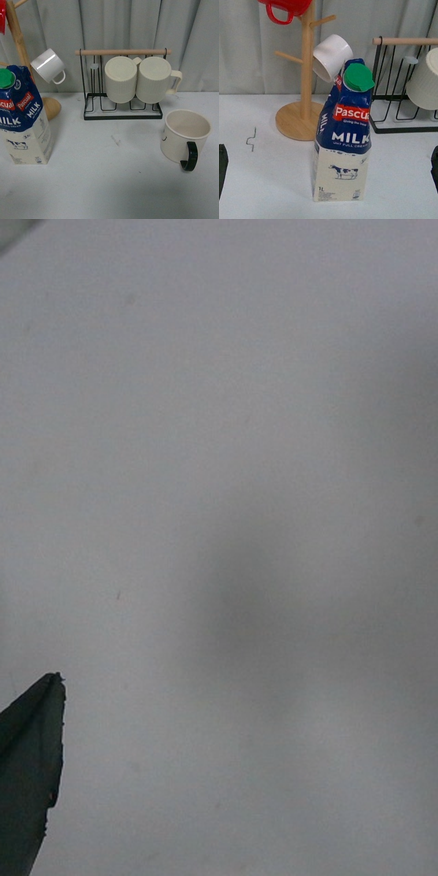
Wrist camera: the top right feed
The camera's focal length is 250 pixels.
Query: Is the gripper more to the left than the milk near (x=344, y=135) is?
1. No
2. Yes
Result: 2
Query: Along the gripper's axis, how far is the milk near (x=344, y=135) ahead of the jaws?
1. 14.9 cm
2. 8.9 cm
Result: 1
